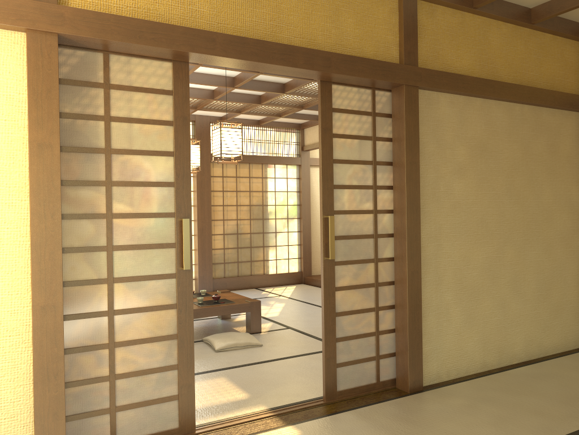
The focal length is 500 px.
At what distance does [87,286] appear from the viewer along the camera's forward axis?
108 inches

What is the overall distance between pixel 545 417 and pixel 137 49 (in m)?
3.30

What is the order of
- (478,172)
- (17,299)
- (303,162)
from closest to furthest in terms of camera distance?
(17,299)
(478,172)
(303,162)

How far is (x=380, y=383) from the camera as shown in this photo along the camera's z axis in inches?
147

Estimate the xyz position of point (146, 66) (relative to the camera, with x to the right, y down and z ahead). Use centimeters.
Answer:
(-83, -87, 290)

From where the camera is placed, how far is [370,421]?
3.13m

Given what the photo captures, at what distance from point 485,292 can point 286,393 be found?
1.82 m

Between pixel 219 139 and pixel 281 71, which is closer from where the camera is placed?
pixel 281 71

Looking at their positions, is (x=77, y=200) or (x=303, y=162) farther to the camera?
(x=303, y=162)

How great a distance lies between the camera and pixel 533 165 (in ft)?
14.5

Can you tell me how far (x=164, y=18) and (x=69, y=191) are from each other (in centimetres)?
110

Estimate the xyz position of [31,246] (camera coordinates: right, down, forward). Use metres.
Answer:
(-1.26, 0.14, 2.45)

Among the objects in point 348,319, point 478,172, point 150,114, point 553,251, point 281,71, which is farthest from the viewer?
point 553,251

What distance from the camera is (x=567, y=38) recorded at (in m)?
4.68

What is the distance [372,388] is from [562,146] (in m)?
2.86

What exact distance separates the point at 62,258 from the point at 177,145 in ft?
2.95

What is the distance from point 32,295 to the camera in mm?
2448

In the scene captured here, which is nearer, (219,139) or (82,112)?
(82,112)

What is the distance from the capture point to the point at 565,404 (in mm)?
3359

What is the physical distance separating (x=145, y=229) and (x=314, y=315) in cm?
392

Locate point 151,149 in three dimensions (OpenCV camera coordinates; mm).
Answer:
(-802, -395, 2911)

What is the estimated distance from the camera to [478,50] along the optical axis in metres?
4.08

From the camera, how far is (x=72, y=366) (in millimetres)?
2702
